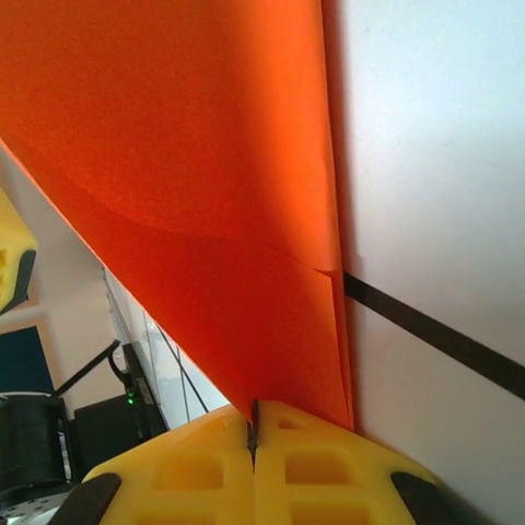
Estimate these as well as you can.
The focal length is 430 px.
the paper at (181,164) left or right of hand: left
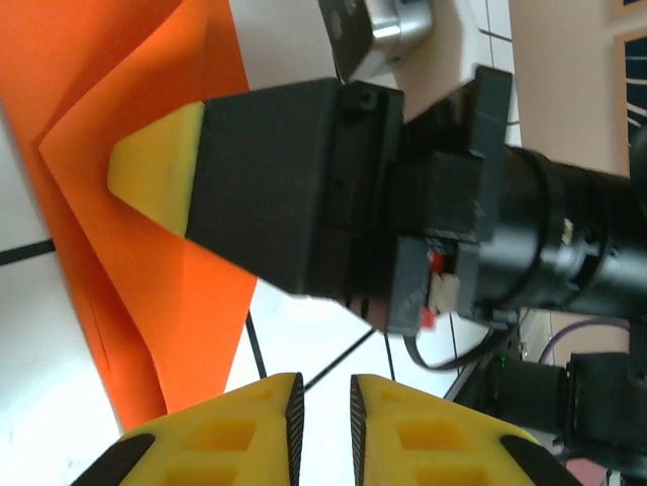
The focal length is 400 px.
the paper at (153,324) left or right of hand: left
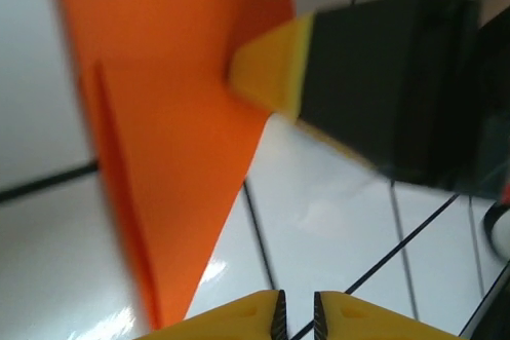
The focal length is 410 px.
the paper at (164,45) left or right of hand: left
